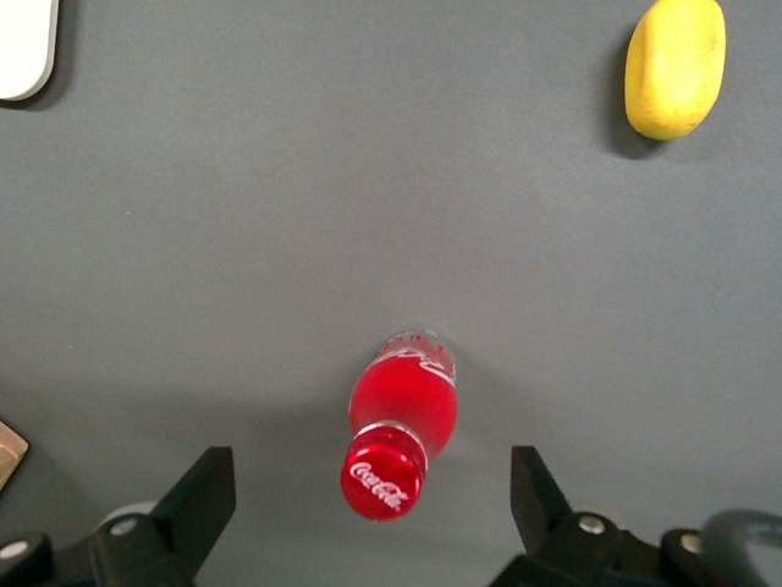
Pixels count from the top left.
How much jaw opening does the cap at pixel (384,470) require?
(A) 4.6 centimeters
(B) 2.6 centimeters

(B) 2.6 centimeters

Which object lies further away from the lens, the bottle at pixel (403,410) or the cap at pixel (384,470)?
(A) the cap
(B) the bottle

(B) the bottle

